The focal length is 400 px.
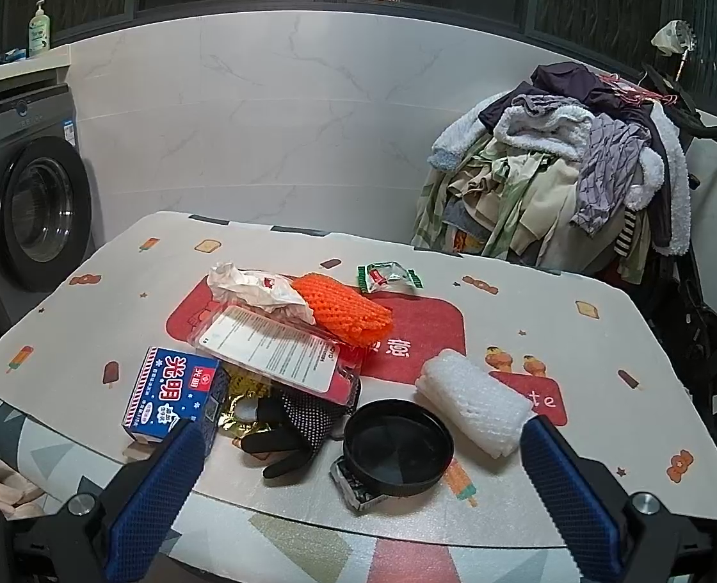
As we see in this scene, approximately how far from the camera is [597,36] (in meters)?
1.219

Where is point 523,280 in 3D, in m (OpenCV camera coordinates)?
(0.283, -0.021, 0.634)

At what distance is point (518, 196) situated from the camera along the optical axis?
2.781 ft

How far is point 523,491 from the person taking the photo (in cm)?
30.2

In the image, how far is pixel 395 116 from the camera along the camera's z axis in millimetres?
1200

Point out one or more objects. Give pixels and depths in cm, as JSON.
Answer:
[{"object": "counter", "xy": [588, 312], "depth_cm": 56.3}]

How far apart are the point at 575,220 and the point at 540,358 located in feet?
1.524

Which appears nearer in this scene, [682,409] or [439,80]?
[682,409]

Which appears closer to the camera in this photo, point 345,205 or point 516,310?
point 516,310

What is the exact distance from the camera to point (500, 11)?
3.824 ft

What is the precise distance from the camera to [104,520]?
60 mm

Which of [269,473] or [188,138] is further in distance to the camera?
[188,138]

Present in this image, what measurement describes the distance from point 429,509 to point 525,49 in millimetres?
1375

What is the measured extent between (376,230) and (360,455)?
115.9cm

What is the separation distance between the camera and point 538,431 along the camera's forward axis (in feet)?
0.316

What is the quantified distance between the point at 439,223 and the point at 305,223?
46.9 cm

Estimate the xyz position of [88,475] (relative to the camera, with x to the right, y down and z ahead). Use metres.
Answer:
(-0.256, 0.168, 0.276)

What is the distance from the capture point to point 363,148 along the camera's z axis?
4.108 ft
